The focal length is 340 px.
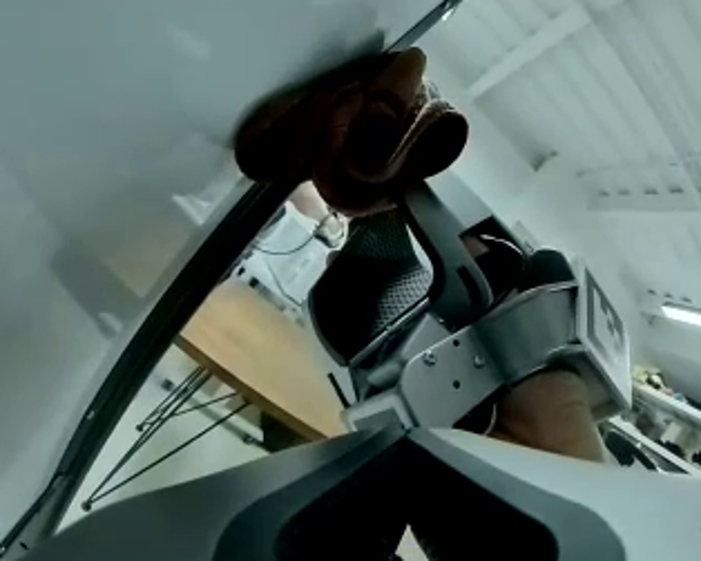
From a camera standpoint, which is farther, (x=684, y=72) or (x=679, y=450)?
(x=679, y=450)

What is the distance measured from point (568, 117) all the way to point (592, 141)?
0.896ft

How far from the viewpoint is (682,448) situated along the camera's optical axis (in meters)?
2.06

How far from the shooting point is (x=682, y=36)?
87.1 centimetres

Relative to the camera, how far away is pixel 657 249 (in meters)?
2.25

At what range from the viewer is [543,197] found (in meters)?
2.44

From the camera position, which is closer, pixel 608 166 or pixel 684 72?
pixel 684 72

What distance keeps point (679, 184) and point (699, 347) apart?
2.20 metres

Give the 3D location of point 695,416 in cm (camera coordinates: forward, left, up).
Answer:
(191.1, -291.3, -128.8)

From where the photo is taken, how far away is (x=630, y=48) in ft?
3.80

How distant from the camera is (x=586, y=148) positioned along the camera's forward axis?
2.10 meters

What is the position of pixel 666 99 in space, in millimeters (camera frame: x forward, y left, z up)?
(1208, -1724, 1008)

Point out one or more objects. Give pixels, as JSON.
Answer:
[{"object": "cloth", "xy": [356, 126]}]

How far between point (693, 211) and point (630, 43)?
3.927 ft

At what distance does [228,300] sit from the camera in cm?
99.7

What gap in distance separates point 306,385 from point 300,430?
17.5 centimetres

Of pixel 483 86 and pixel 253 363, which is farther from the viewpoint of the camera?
pixel 483 86

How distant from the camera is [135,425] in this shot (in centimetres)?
121.4
